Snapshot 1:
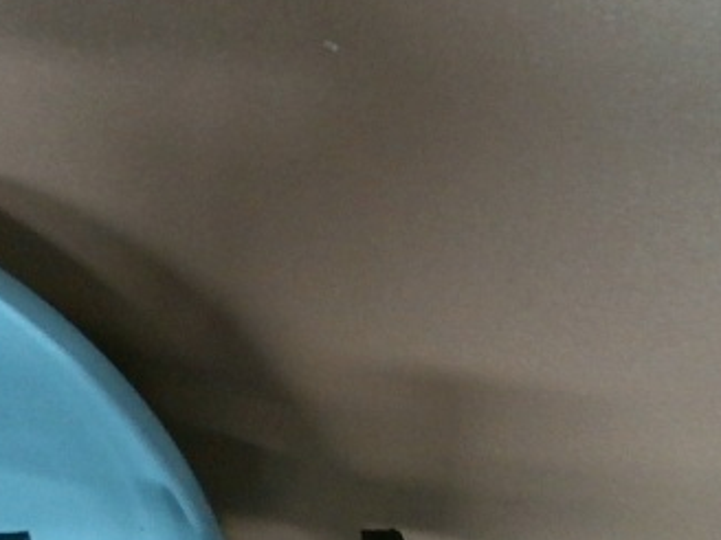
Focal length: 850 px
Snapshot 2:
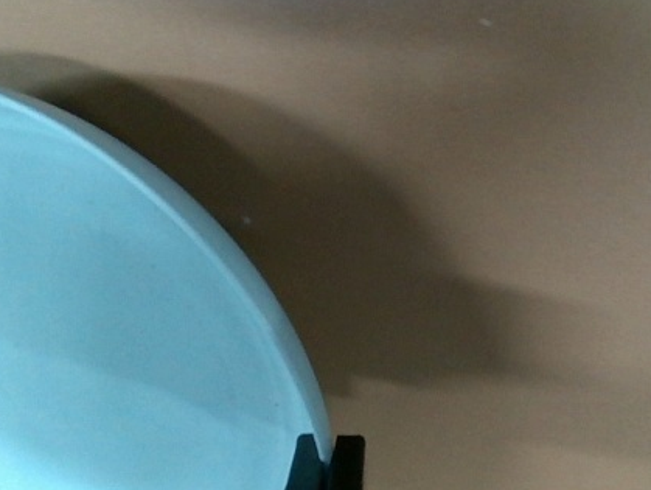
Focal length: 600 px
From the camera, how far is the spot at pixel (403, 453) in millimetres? Close to 202 millimeters.
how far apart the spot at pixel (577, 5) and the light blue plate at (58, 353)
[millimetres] Straight line: 190 millimeters.
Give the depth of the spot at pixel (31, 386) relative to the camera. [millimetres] That's 221 millimeters.
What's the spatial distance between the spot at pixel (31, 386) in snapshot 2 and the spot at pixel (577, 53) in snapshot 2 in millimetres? Around 206 millimeters.
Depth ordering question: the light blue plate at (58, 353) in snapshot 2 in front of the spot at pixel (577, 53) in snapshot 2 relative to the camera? nope
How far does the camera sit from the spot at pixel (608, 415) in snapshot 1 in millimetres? The spot at pixel (608, 415) in snapshot 1 sits about 159 millimeters away.
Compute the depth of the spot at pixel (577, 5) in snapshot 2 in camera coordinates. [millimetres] I'd estimate 122 millimeters.
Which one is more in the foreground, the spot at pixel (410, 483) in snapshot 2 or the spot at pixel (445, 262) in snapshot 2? The nearer one is the spot at pixel (445, 262) in snapshot 2.
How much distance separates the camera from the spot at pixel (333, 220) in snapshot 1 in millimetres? About 147 millimeters from the camera.
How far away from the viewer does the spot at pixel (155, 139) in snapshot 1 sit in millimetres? Maybe 142 millimeters.
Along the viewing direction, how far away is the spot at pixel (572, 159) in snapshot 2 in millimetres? 138 millimeters, roughly.
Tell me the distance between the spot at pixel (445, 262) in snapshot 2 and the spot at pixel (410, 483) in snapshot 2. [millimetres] Around 91 millimeters, point to point.
